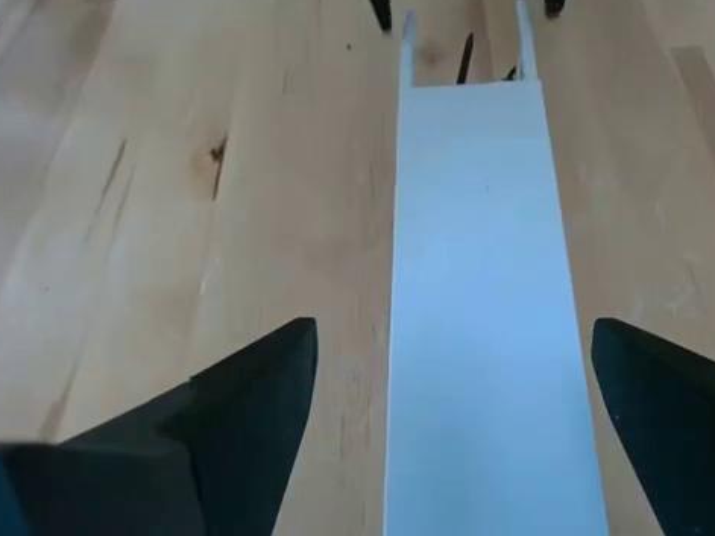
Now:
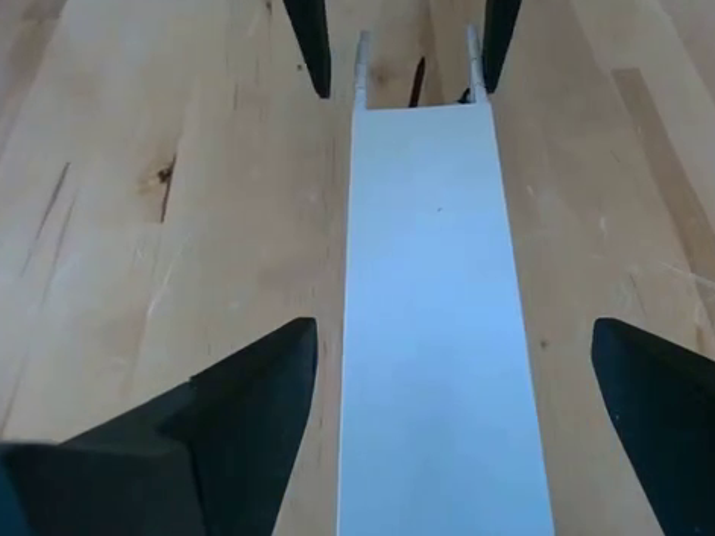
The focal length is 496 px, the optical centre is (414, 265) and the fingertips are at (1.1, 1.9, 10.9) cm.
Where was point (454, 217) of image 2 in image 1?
[502, 201]
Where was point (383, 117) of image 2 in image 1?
[430, 95]
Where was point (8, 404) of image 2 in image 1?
[70, 374]
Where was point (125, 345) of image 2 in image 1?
[178, 320]
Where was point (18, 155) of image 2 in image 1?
[79, 134]
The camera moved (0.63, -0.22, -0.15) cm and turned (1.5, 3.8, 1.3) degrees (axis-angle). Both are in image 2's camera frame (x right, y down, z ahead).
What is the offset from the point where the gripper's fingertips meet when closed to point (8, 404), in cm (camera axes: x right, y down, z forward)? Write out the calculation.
In image 1: (70, 374)
Lens distortion: small, but the parallax is too slight for a reliable depth
Depth by eye ~ 18.1 cm
Right of the camera ~ -15.0 cm
Down from the camera ~ 5.1 cm
Offset = (right, down, depth) - fingertips = (-15.0, 5.1, 18.1) - (1.1, 1.9, 10.9) = (-16.1, 3.2, 7.2) cm
Between the fingers? no
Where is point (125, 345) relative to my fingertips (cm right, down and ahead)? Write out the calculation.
In image 1: (178, 320)
Lens distortion: small, but the parallax is too slight for a reliable depth
Depth by eye ~ 19.1 cm
Right of the camera = (x - centre x) * depth / focal length = (125 - 414) * 19.1 / 496 = -11.1 cm
Down from the camera = (y - centre y) * depth / focal length = (345 - 265) * 19.1 / 496 = 3.1 cm
Offset = (right, down, depth) - fingertips = (-11.1, 3.1, 19.1) - (1.1, 1.9, 10.9) = (-12.2, 1.2, 8.2) cm
Between the fingers? no
